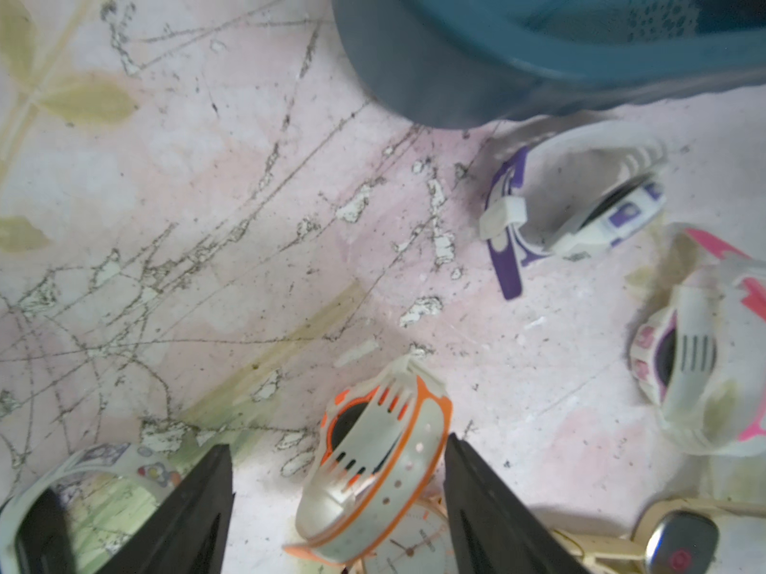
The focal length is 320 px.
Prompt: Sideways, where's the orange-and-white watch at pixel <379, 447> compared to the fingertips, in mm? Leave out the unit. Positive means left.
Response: -12

